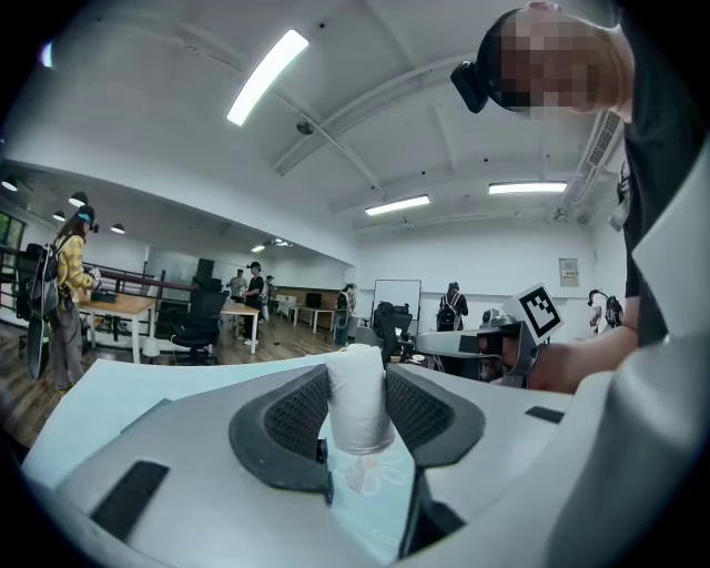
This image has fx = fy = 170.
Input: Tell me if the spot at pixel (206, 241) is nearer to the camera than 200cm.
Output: No
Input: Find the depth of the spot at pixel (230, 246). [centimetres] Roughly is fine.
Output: It's roughly 454cm from the lens.
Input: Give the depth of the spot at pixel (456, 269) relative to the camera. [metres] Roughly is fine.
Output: Estimated at 3.34m.
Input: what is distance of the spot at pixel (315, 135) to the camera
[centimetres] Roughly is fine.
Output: It's roughly 204cm from the lens.
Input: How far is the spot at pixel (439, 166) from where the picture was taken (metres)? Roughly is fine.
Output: 2.38m from the camera.
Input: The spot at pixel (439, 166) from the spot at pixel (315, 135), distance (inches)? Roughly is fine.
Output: Roughly 83in.
